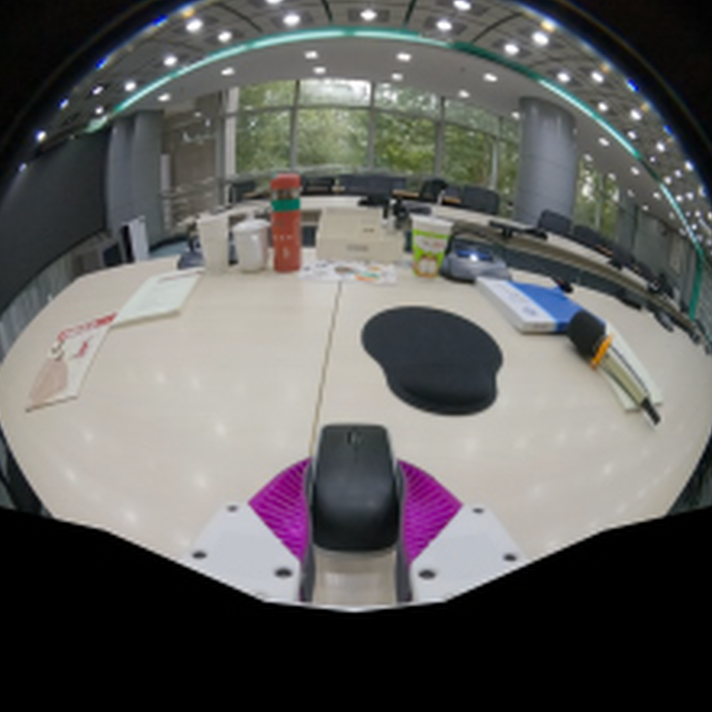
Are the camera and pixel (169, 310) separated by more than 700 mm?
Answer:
no
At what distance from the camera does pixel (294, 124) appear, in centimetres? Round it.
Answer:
approximately 373 cm
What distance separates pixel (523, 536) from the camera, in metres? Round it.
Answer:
approximately 0.17 m
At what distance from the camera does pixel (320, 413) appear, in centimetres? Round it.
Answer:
approximately 28 cm
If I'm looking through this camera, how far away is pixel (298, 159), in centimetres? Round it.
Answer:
approximately 422 cm
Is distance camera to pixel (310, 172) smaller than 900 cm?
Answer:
yes
